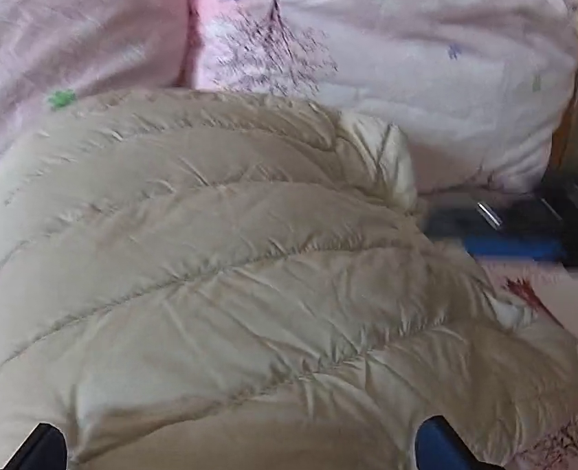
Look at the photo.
camera depth of point (337, 444): 4.2 inches.
the cream quilted puffer jacket near (244, 323) range from camera: 4.8 inches.
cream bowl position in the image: No cream bowl in this image.
